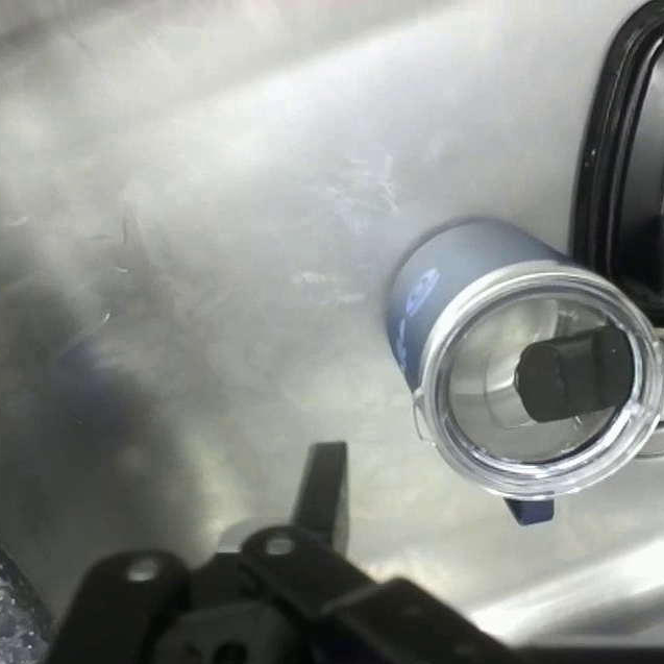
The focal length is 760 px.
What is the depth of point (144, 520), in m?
0.383
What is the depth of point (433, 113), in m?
0.349
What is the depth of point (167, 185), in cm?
34.4
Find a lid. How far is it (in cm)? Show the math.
Location: (540, 394)
Opposite edges: (445, 458), (636, 309)
Span in pixels = √((636 − 445)² + (458 − 309)²) = 242 px
Physical span ≈ 9.2 cm
Distance from the camera = focal length × physical span / span in pixels = 760 × 9.2 / 242 = 28.9 cm
